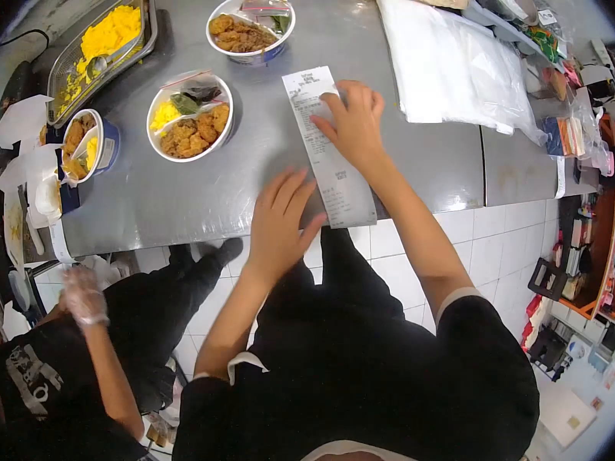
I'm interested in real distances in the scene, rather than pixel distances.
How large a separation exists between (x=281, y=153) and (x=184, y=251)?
1023 mm

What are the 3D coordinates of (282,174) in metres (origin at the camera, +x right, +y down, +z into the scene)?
(-0.034, -0.075, 0.309)

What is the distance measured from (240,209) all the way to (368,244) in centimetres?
105.5

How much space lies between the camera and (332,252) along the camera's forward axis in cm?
82.7

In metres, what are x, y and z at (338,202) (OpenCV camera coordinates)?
(0.048, -0.044, 0.364)

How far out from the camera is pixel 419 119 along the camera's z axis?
34.0 cm

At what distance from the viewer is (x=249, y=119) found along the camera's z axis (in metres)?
0.334

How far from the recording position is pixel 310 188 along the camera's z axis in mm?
314

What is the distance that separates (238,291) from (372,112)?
31.5cm

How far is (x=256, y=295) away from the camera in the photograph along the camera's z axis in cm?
29.8

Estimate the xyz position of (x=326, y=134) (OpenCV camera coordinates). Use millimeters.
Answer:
(28, -144, 334)

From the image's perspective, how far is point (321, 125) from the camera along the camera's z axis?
33.5 cm

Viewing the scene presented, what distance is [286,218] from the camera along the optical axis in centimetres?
29.4

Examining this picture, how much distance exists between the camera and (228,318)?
302mm

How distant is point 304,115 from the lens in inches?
13.34
